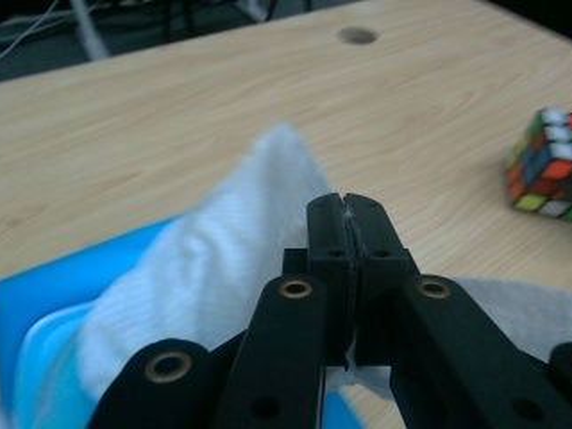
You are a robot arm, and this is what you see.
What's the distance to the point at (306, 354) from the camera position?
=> 2.2 inches.
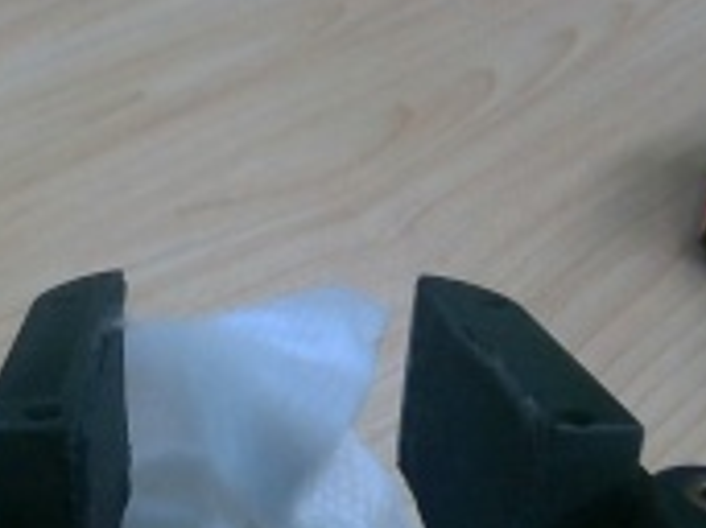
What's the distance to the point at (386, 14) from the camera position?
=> 14.7 inches.
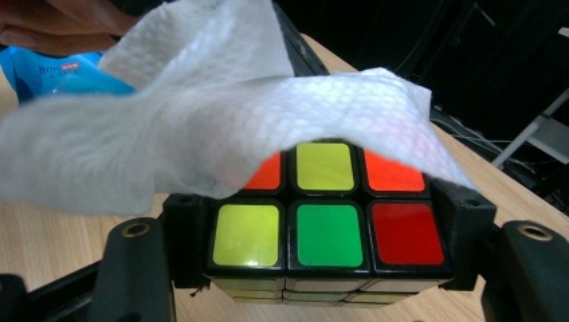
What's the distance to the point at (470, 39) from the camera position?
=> 67.6 inches.
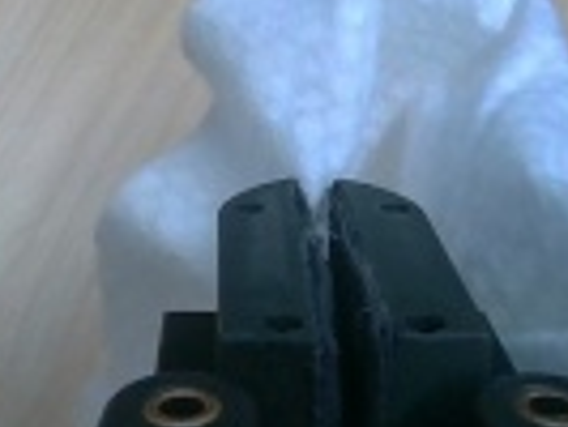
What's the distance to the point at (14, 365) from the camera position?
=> 8.1 inches.
